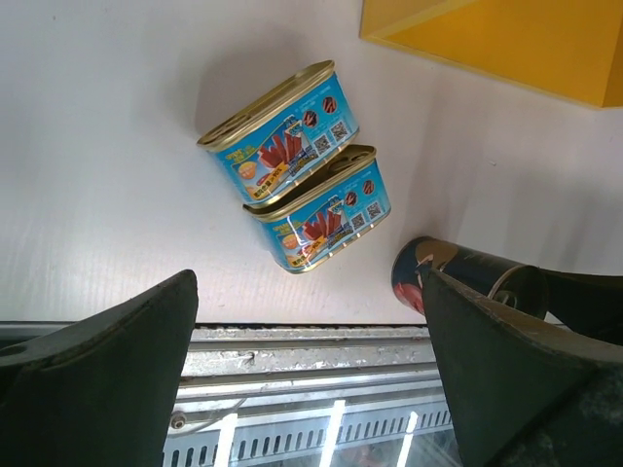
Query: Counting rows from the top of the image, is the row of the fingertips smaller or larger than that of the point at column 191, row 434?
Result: The row number is smaller for the fingertips.
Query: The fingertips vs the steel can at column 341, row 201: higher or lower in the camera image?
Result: In the camera image, the fingertips appear lower than the steel can at column 341, row 201.
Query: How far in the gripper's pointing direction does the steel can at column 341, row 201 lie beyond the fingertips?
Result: Looks like 0.101 m.
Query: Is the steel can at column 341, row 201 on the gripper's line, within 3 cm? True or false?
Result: false
